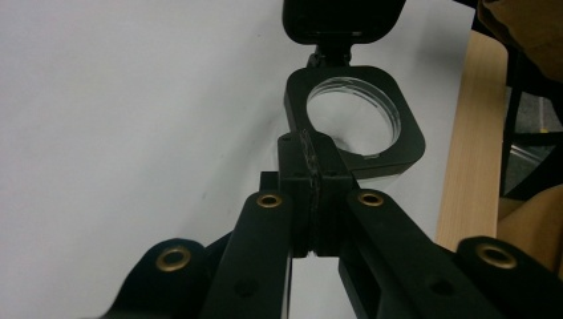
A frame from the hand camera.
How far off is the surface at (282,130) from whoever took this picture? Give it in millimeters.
I'd say 256mm.
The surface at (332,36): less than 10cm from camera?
no
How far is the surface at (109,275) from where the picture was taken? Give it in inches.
The surface at (109,275) sits about 7.1in away.
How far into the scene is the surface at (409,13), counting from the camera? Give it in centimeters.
The surface at (409,13) sits about 37.9cm away.
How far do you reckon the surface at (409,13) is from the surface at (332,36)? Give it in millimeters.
My estimate is 273mm.
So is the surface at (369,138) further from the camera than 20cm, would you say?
yes
